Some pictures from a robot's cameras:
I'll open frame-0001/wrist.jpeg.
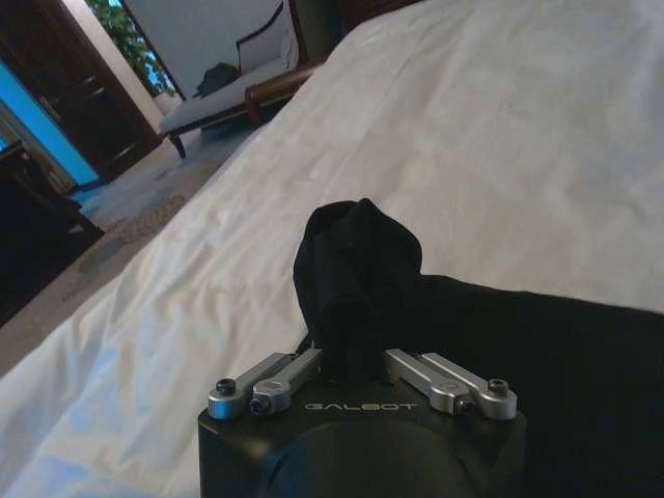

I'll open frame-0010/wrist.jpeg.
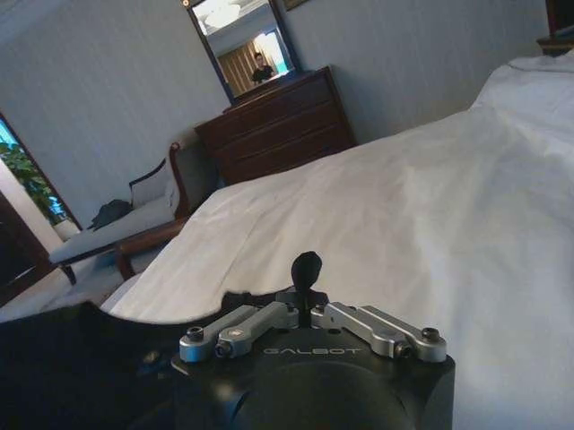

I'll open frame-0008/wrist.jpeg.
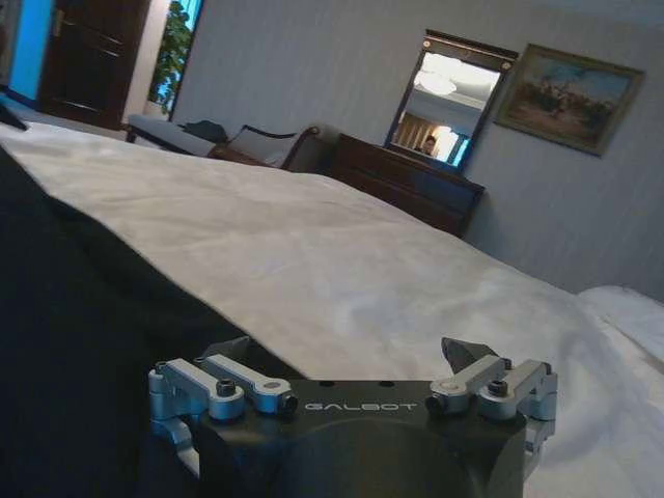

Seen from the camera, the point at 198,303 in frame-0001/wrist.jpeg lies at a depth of 0.480 meters.
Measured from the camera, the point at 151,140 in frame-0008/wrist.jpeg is 3.540 meters away.
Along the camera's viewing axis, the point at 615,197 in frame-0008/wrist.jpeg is 2.921 meters out.
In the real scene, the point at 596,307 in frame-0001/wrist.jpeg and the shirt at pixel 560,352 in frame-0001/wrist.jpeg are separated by 0.044 meters, point to point.
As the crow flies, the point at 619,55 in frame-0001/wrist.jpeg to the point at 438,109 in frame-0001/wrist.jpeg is 0.227 meters.
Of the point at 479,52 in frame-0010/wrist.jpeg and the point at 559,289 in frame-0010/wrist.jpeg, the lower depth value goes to the point at 559,289 in frame-0010/wrist.jpeg.
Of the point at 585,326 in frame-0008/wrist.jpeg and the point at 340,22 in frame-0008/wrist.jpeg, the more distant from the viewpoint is the point at 340,22 in frame-0008/wrist.jpeg.
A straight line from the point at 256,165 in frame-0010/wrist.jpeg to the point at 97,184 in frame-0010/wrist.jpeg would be 2.035 meters long.
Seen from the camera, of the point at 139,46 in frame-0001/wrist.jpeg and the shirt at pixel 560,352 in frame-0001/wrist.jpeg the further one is the point at 139,46 in frame-0001/wrist.jpeg.
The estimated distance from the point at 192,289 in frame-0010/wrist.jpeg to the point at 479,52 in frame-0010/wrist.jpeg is 2.998 meters.
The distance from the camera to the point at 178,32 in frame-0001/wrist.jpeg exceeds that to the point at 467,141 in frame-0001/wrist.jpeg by 3.312 meters.
